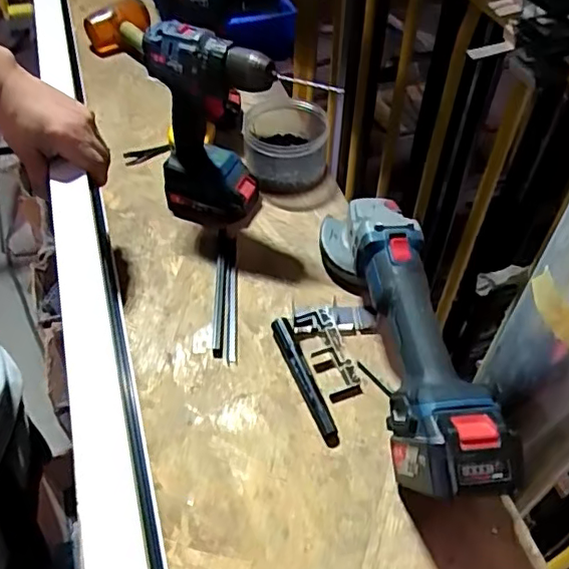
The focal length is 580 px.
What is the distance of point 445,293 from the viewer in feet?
3.368

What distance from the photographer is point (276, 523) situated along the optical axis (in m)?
0.504

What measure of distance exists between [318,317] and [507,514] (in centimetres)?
25.9

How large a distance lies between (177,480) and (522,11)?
59.6 centimetres

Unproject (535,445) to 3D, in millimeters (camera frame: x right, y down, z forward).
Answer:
(220, 141, 505)

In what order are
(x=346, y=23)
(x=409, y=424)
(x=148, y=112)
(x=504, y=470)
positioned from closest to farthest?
(x=504, y=470) → (x=409, y=424) → (x=148, y=112) → (x=346, y=23)

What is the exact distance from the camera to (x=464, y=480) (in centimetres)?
42.2

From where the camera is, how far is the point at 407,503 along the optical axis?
520 millimetres

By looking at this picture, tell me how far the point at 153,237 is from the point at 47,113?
0.207m

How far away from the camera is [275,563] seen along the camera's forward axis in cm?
48.3

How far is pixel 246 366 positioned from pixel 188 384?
0.063 m

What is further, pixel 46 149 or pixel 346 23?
pixel 346 23

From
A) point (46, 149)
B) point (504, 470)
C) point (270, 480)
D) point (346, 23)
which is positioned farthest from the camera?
point (346, 23)

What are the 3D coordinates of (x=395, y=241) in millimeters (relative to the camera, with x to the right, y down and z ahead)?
(113, -44, 587)

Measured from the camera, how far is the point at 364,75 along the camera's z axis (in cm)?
131.8

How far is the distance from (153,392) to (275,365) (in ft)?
0.424

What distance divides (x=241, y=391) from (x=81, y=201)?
0.248 metres

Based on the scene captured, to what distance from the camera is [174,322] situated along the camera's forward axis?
2.121 ft

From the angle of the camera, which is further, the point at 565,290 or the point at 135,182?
the point at 135,182

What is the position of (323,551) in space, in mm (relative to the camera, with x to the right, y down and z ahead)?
(33, 227, 491)

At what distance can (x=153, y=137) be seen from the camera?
884 millimetres

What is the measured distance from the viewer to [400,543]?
1.633 ft

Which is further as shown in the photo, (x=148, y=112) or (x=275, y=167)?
(x=148, y=112)
